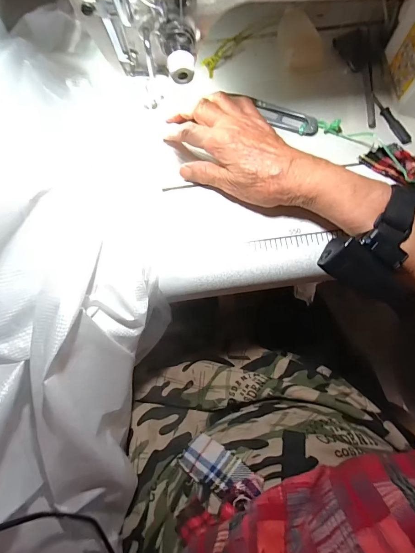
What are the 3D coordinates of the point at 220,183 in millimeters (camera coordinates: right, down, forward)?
(13, -88, 304)

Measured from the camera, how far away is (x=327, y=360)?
574mm

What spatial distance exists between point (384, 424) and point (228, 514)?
24.5 cm

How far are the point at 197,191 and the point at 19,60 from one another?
18.1 cm

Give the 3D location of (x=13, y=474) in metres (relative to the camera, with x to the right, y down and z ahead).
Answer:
(-0.174, 0.177, 0.296)

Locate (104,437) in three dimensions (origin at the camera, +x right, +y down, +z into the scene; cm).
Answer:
(-10.6, 16.5, 33.7)

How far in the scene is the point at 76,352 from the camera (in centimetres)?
28.3

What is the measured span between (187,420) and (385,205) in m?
0.361

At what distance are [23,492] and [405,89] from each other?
52.8cm

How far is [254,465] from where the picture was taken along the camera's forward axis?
325 millimetres

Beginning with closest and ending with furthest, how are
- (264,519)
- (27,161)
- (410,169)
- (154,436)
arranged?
(264,519) → (27,161) → (410,169) → (154,436)

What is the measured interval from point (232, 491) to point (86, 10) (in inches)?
15.07

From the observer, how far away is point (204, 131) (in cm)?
29.6

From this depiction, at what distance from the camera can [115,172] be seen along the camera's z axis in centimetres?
30.6

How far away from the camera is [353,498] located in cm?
22.6

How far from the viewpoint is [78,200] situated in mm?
285

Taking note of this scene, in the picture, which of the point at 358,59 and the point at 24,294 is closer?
the point at 24,294

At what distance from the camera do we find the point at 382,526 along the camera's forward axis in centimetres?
20.3

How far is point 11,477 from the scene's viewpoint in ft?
0.966

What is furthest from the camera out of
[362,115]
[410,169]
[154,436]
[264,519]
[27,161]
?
[154,436]

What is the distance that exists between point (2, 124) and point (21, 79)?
0.147ft

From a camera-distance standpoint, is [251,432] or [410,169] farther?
[251,432]

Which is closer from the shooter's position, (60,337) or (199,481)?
(60,337)
